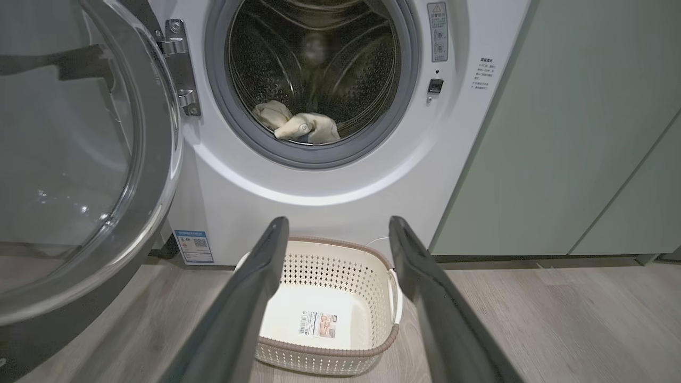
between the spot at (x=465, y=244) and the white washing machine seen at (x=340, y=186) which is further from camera The spot at (x=465, y=244) is farther.
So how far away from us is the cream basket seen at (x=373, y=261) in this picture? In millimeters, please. Its depth is about 548 millimeters.
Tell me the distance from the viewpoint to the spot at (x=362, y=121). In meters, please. That's 0.493 meters.
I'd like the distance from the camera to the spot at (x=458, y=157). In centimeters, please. Its depth is about 47.8 centimeters.
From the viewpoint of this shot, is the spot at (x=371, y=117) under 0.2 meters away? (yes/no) No
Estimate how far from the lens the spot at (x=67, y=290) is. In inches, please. That's 7.4 inches.
